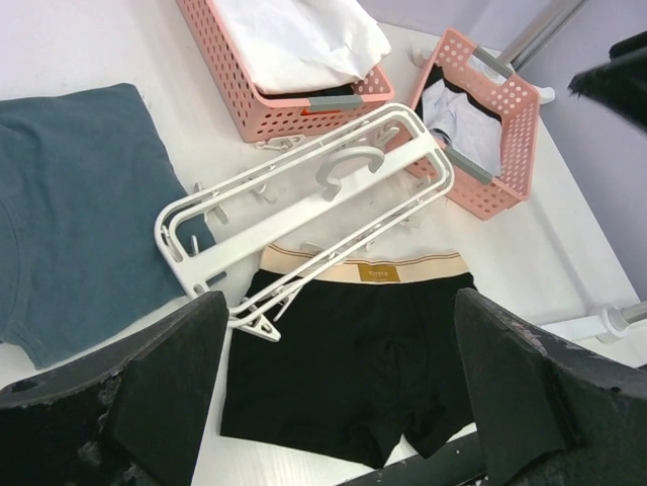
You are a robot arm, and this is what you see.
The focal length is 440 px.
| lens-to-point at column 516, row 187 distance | 63.8 cm |
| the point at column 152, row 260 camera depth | 41.1 cm |
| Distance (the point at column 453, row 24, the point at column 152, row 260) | 76.9 cm |
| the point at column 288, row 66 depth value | 54.5 cm |
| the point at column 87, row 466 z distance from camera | 7.0 cm |
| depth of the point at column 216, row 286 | 45.1 cm |
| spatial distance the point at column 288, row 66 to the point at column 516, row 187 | 37.0 cm |
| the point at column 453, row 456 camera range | 47.5 cm |
